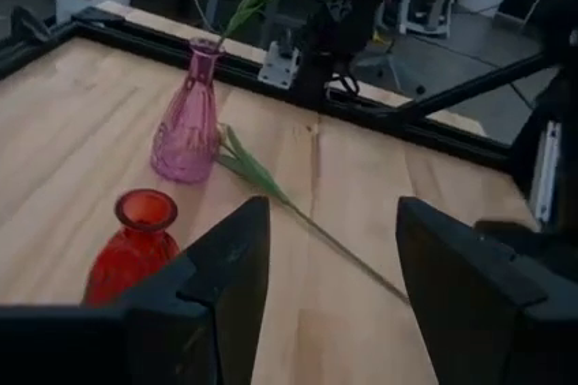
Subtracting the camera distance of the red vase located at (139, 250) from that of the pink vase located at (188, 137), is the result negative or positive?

Positive

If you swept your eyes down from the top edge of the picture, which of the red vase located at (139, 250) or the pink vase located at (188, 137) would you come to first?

The pink vase

